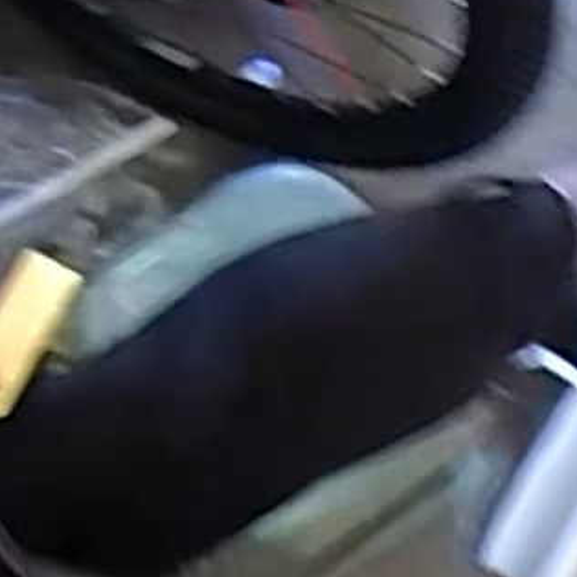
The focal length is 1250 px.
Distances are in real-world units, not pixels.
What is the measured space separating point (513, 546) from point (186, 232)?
36.3cm

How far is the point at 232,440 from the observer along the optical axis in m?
0.742

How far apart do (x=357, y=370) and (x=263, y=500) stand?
9.9 cm

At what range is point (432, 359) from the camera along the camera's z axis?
2.485ft

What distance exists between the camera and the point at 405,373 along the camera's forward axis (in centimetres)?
75.4

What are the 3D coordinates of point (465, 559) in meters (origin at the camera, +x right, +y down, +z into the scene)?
(0.140, 0.214, 0.979)

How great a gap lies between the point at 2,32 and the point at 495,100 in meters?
0.427

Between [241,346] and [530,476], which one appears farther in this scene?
[530,476]

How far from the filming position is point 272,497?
2.483 feet

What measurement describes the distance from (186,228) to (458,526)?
1.106ft

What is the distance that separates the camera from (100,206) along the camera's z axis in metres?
1.001

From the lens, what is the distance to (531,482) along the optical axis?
3.171 ft

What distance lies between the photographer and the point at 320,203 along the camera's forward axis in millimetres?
826

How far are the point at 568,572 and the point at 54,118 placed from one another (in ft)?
1.752

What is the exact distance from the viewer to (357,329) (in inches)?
28.95

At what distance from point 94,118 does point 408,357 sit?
400mm

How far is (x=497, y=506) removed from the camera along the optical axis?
3.196 ft

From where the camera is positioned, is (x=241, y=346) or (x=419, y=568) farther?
(x=419, y=568)

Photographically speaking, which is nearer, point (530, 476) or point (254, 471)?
point (254, 471)

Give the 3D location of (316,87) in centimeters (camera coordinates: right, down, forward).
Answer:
(2.2, -15.7, 100.0)

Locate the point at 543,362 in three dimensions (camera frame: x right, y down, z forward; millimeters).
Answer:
(194, 58, 964)
